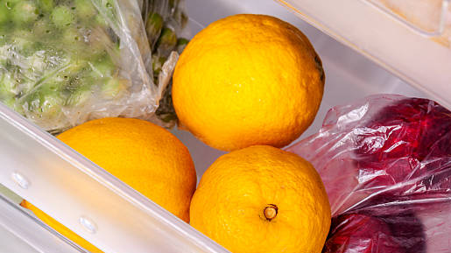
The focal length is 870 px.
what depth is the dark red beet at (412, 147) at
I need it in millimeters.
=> 463 millimeters.
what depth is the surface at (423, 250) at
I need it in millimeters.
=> 442 millimeters.
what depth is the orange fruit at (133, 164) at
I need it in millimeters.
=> 446 millimeters.
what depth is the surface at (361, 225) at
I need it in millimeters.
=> 446 millimeters.
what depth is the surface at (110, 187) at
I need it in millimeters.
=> 402 millimeters.
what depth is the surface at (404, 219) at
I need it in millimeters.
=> 454 millimeters.
